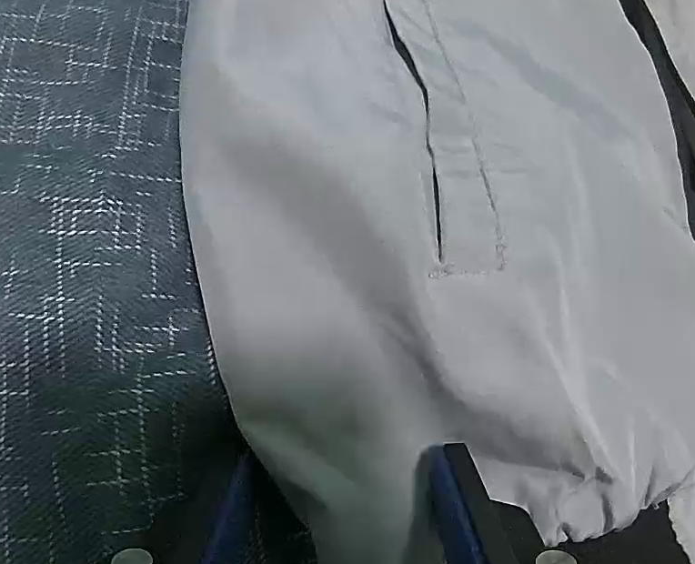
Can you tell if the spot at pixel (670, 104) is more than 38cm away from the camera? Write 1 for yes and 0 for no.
0

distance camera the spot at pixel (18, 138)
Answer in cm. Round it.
Somewhere near 12cm.

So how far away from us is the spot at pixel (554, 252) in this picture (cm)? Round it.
That's 15cm.

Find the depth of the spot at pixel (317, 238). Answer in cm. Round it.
Approximately 12cm.

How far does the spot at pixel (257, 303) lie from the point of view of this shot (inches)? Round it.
The depth is 5in.

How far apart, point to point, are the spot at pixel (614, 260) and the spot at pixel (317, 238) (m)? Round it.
About 0.09m, straight-line.

